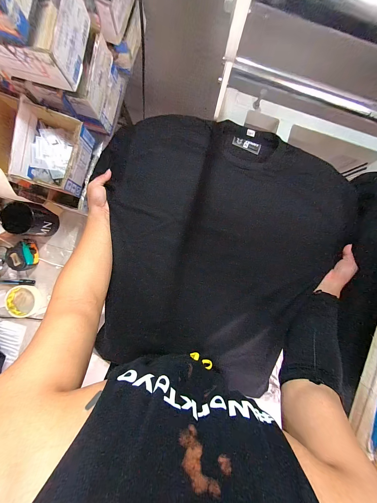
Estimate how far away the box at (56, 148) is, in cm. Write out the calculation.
Endpoints: (13, 132), (91, 159)
Physical size ≈ 19.2 cm
Size in the image = √((91 - 13)² + (159 - 132)²) = 83 px
Focal length ≈ 190 px
Depth = focal length · physical size / size in the image = 190 · 19.2 / 83 = 44.0 cm
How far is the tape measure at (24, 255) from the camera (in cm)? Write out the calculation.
Endpoints: (4, 255), (39, 255)
Physical size ≈ 9.9 cm
Size in the image = 39 - 4 = 35 px
Depth = focal length · physical size / size in the image = 190 · 9.9 / 35 = 53.7 cm
